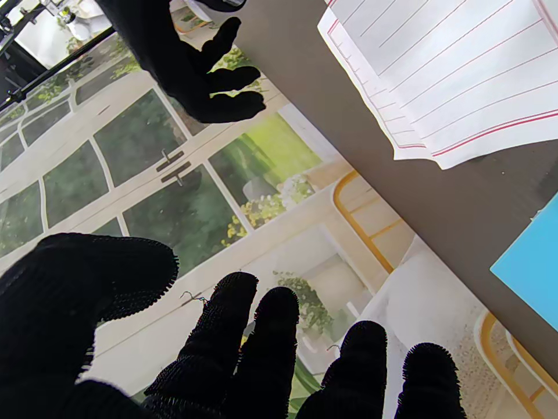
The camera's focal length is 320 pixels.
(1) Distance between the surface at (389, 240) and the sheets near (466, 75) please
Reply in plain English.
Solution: distance from the surface at (389, 240) to the sheets near (466, 75) is roughly 33.1 centimeters
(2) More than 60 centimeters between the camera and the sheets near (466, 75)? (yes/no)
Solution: No.
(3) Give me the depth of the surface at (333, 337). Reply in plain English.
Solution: The surface at (333, 337) has a depth from the camera of 45.8 centimeters.
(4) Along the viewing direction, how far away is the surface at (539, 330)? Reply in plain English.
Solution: Seen from the camera, the surface at (539, 330) lies at a depth of 37.9 centimeters.
